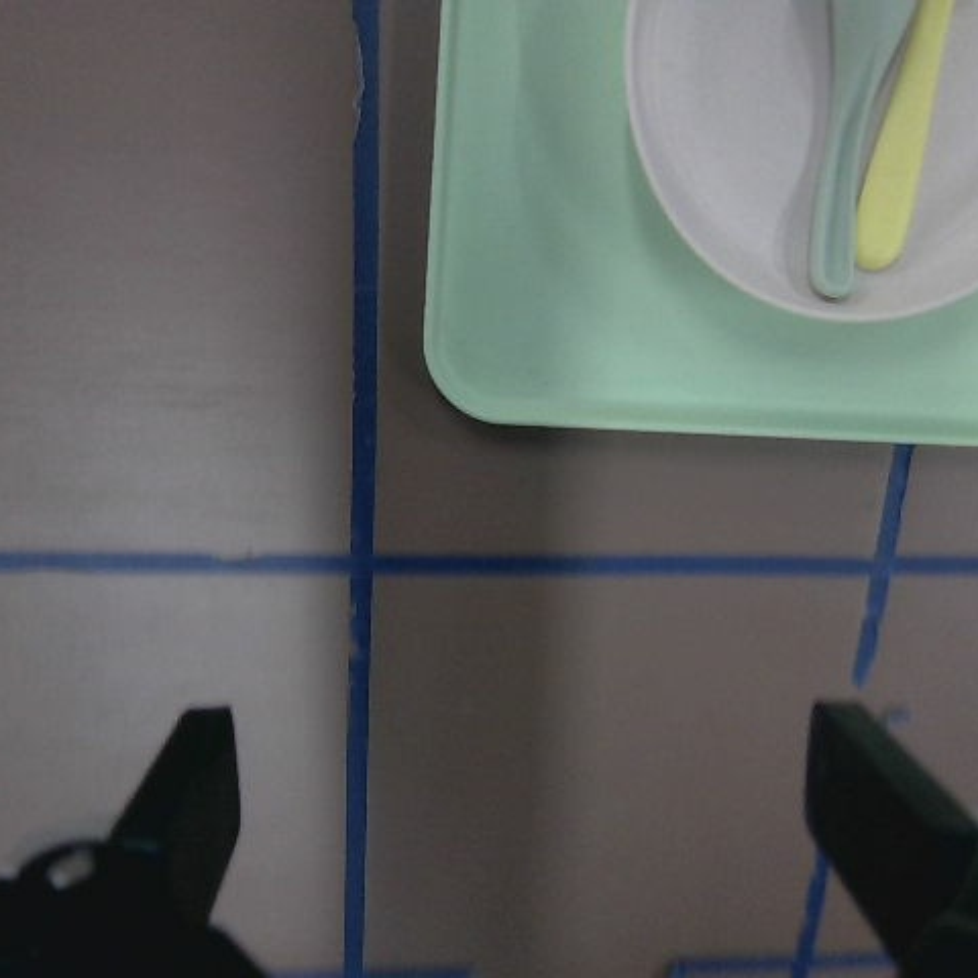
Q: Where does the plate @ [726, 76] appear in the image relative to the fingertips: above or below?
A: above
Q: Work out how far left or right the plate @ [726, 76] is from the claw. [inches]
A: right: 3.4 in
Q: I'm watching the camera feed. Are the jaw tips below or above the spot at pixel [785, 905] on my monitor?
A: above
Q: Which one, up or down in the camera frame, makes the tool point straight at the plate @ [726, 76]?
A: up
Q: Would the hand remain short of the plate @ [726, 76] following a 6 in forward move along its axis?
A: yes
